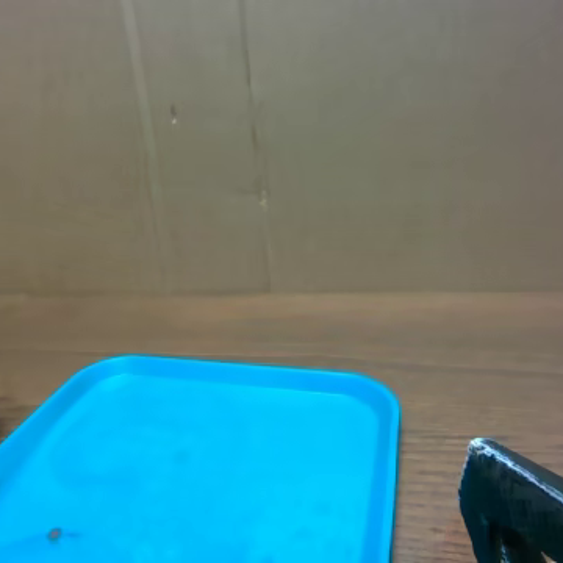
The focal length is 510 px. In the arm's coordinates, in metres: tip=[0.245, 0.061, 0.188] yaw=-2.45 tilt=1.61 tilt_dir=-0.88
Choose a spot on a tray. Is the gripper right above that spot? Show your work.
Tray: at (207, 454)
Spot straight below the gripper: below the image
Gap right in the image ≈ -0.036 m
Gap up in the image ≈ 0.230 m
Image right, in the arm's axes = (cos(yaw), sin(yaw)) = (cos(-2.45), sin(-2.45)) = (-0.770, -0.638)
Image up, in the arm's axes = (-sin(yaw), cos(yaw)) = (0.638, -0.770)
Move = gap right × image right + gap up × image up = -0.036 × (-0.770, -0.638) + 0.230 × (0.638, -0.770) = (0.174, -0.154) m
Target = tip + move = (0.245, 0.061) + (0.174, -0.154) = (0.419, -0.093) m
Length of the move = √(0.174² + (-0.154)²) = 0.232 m
Lined up (within 0.02 m)? 0.232 ≥ 0.02, so no
